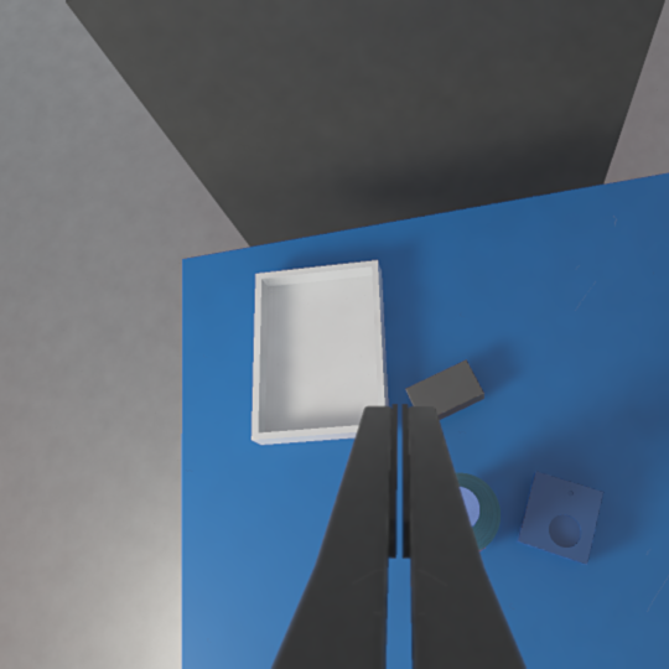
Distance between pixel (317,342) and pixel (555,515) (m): 0.296 metres
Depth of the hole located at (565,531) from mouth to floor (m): 0.007 metres
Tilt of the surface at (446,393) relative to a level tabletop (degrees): 0 degrees
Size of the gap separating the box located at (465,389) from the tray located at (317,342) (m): 0.021 metres
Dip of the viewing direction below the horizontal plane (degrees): 67 degrees
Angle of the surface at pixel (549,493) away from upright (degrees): 90 degrees
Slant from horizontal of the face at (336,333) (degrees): 0 degrees
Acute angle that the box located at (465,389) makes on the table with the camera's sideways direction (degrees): 23 degrees
